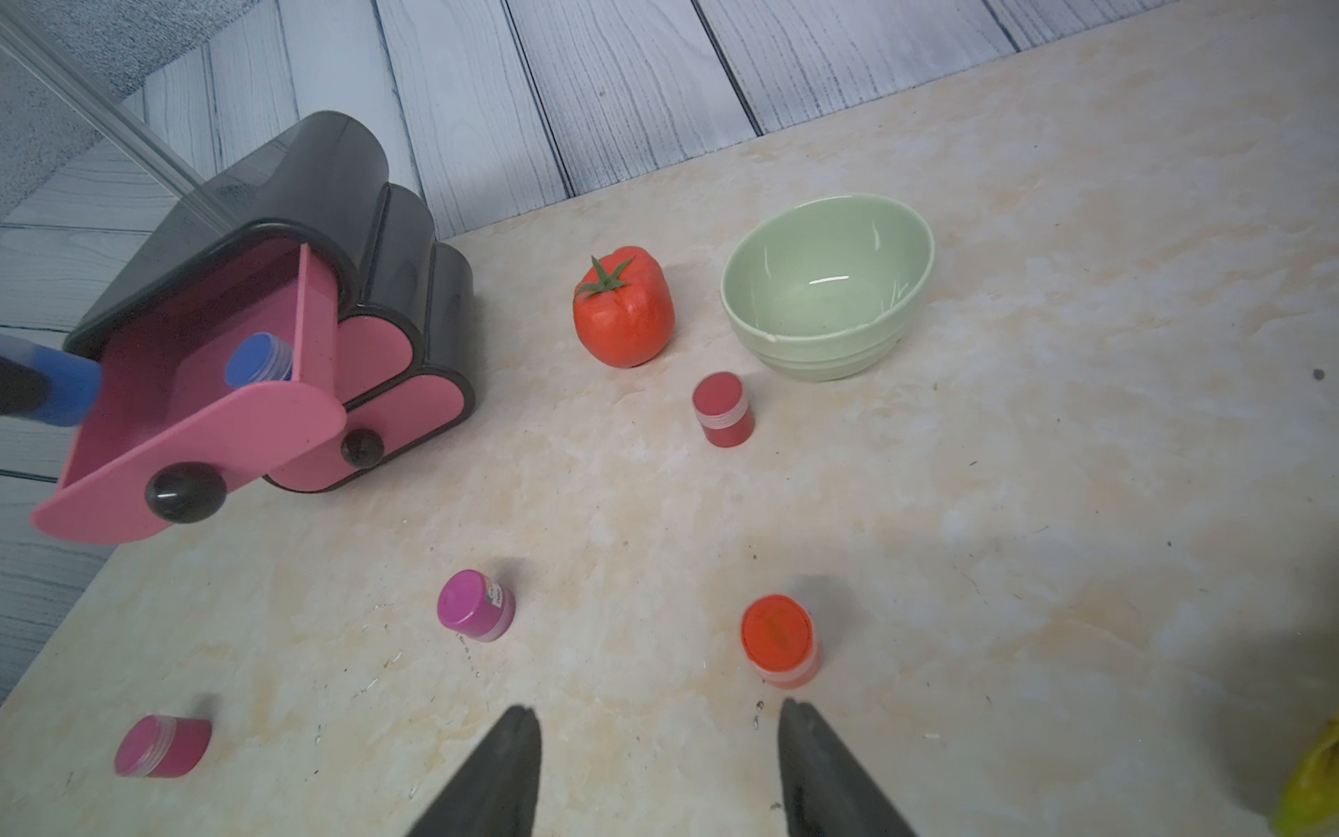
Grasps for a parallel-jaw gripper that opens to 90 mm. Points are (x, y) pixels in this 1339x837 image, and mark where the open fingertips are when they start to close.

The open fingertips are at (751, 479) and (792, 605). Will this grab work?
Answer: No

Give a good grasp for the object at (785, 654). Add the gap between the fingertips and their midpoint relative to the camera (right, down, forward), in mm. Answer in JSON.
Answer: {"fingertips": [[736, 681], [833, 615]], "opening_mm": 53, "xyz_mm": [58, 89, 218]}

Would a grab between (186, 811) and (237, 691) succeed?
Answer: No

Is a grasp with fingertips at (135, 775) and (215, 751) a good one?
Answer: Yes

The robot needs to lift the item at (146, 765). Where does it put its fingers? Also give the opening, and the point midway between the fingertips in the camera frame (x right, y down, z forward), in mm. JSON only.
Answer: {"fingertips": [[157, 799], [203, 700]], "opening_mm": 53, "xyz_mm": [-326, 191, 316]}

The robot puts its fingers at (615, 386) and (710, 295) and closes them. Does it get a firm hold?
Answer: No

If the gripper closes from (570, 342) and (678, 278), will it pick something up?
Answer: Yes

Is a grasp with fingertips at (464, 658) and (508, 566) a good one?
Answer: Yes

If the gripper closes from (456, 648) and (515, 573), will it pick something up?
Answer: Yes

